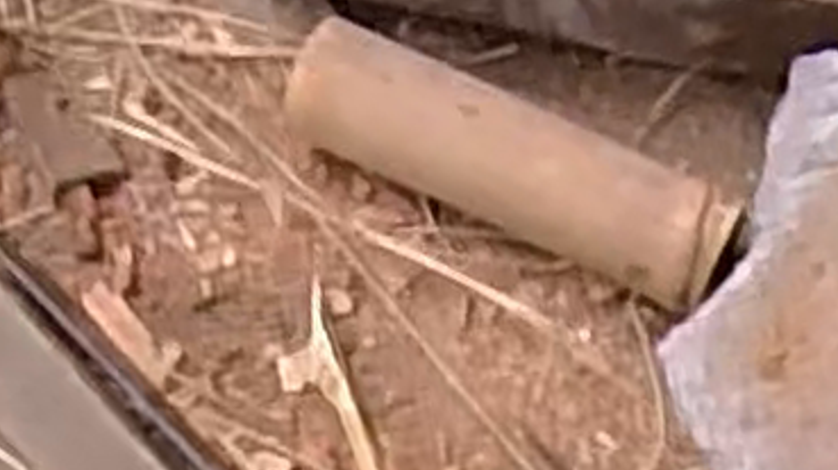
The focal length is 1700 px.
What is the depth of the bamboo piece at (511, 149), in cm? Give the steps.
Edge pixels: (292, 63), (719, 262)
True span ≈ 18.6 cm
Apparent span = sqrt((719 - 292)^2 + (262 - 63)^2) = 471 px
Depth = focal length * true span / apparent span = 1700 * 18.6 / 471 = 67.1 cm
